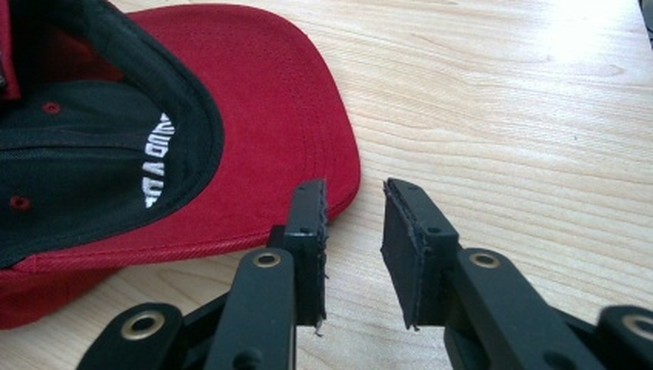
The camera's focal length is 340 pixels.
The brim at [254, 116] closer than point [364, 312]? no
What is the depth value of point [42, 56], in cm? 20.5 centimetres
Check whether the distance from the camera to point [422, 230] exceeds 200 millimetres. no
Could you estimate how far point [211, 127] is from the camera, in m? 0.186 metres
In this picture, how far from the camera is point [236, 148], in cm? 18.0 centimetres
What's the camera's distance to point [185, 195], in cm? 16.1 centimetres
